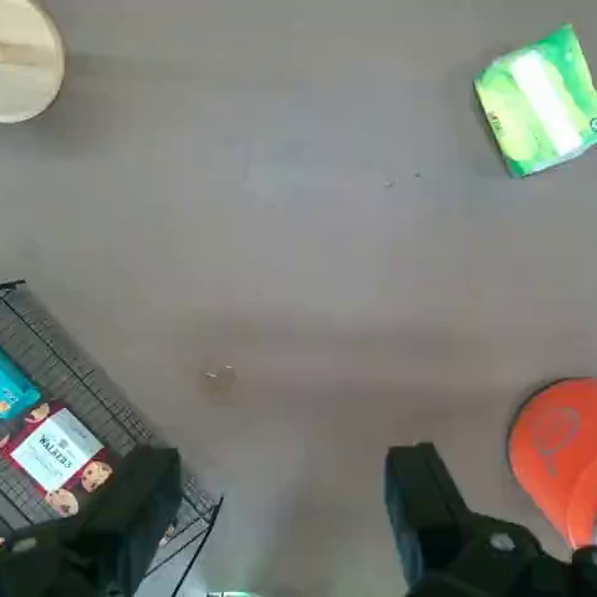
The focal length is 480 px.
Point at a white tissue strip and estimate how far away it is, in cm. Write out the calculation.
Location: (527, 69)
Opposite edges: (522, 56), (570, 151)
Apparent size = √((570 − 522)² + (151 − 56)²) = 106 px
Actual size ≈ 11.6 cm
Distance = focal length × actual size / apparent size = 480 × 11.6 / 106 = 52.5 cm
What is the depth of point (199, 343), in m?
0.63
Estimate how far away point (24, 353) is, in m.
0.64
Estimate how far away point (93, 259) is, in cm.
62.0
